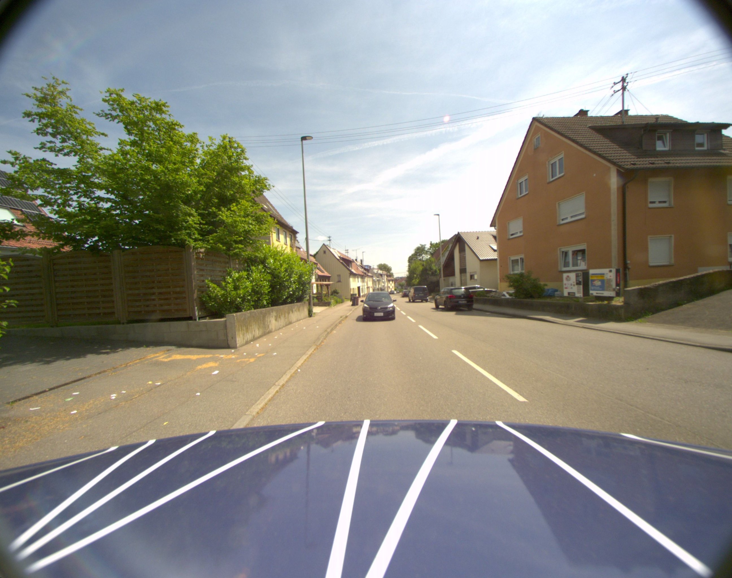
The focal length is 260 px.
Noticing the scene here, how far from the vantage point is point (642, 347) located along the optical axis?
6511 mm

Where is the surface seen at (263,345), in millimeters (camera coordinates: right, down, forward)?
(-3109, 1602, 7664)

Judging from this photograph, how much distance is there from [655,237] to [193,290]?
64.1 ft

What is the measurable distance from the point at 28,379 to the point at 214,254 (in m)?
4.07

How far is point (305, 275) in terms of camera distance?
1216cm

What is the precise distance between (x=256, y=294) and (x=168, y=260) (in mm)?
2713

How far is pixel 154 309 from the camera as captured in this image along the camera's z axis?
22.0 feet

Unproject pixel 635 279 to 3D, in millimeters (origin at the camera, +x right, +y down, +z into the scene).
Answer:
(13000, -578, 12478)

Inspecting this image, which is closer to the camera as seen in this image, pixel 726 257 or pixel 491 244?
pixel 726 257

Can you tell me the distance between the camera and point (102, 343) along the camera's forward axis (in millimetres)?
6757

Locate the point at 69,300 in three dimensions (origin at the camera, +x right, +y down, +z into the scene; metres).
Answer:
(-7.95, 0.22, 6.86)

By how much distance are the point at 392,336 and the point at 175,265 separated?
6813 mm

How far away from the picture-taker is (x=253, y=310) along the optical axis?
906cm

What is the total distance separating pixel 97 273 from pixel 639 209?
21.1 metres

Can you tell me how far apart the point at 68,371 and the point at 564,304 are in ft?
52.9

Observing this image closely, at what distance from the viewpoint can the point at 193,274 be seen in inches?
268

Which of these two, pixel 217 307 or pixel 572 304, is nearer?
pixel 217 307

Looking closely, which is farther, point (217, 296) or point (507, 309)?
point (507, 309)

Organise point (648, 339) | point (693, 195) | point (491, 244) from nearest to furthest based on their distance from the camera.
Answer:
point (648, 339) → point (693, 195) → point (491, 244)

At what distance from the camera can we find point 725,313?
7.78m

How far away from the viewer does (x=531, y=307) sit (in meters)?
13.9

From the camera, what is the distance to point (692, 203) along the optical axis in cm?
1248

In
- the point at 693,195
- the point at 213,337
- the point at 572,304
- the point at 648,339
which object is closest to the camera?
the point at 213,337
